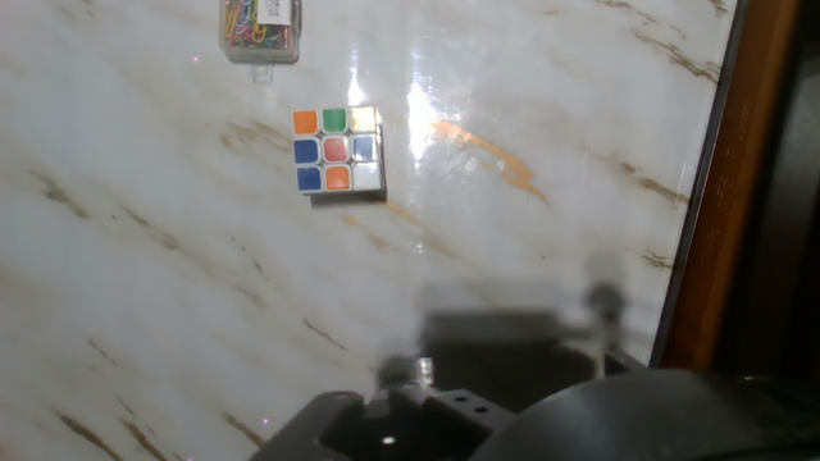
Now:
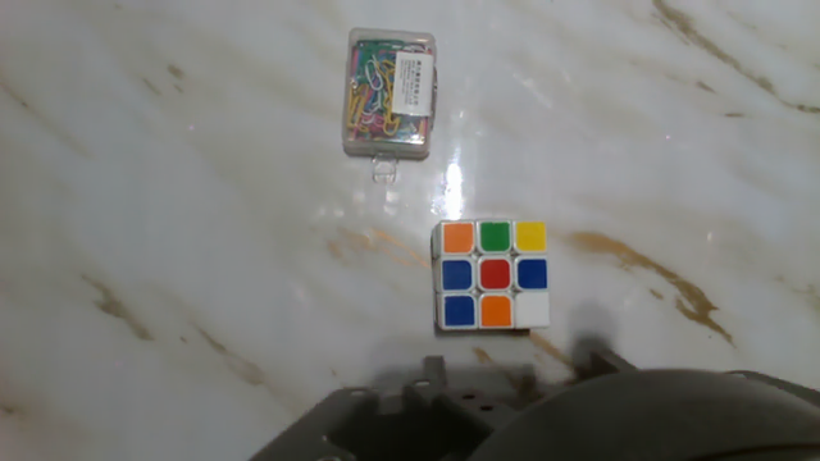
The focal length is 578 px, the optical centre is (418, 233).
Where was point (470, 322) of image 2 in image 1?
[318, 187]
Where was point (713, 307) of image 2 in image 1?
[532, 175]
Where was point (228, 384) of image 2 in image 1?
[151, 250]
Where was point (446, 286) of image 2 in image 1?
[297, 160]
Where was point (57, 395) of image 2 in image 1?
[20, 263]
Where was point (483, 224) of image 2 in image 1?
[325, 111]
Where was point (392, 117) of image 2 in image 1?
[260, 27]
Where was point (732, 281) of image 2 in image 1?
[547, 152]
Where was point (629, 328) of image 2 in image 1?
[465, 194]
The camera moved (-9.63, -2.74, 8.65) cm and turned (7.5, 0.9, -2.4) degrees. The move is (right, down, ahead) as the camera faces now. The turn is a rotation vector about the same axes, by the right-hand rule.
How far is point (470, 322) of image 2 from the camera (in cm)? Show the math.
In image 1: (318, 187)
Lens distortion: small
Without the rotation = (318, 187) rotated by (-7.5, -0.9, 2.4) degrees = (309, 258)
Shift in x = 309 - 470 = -161 px
Pixels from centre = 309 - 418 = -109 px
Depth = (focal length × move right - pixels from centre × move ahead) / shift = (578 × (-9.63) - (-109) × 8.65) / (-161) = (-5566.14 - (-942.85)) / (-161) = -4623.29 / (-161) = 28.7 cm
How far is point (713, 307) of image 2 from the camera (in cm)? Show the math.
In image 1: (532, 175)
Lens distortion: small
Without the rotation = (532, 175) rotated by (-7.5, -0.9, 2.4) degrees = (523, 255)
Shift in x = 523 - 713 = -190 px
Pixels from centre = 523 - 418 = 105 px
Depth = (focal length × move right - pixels from centre × move ahead) / shift = (578 × (-9.63) - 105 × 8.65) / (-190) = (-5566.14 - 908.25) / (-190) = -6474.39 / (-190) = 34.1 cm
